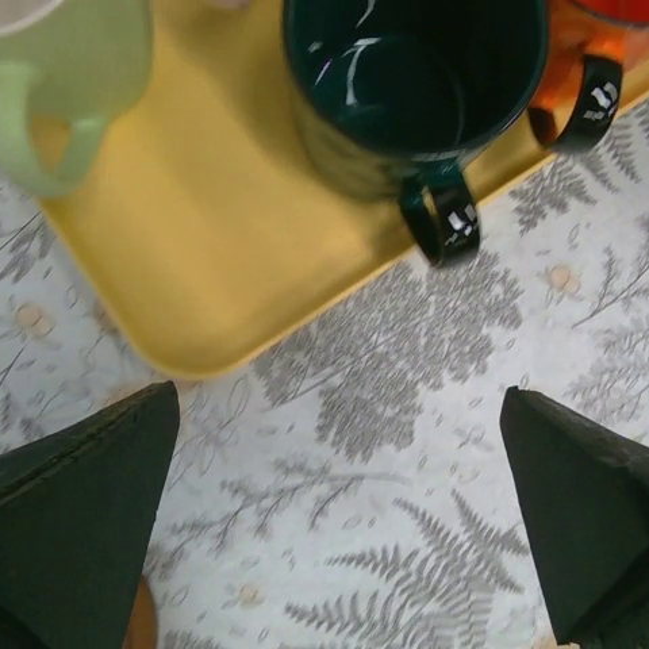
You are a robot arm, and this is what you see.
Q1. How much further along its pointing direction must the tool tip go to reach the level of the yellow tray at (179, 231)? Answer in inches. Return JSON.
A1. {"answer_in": 4.9}

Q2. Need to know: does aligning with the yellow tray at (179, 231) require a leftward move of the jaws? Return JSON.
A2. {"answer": true}

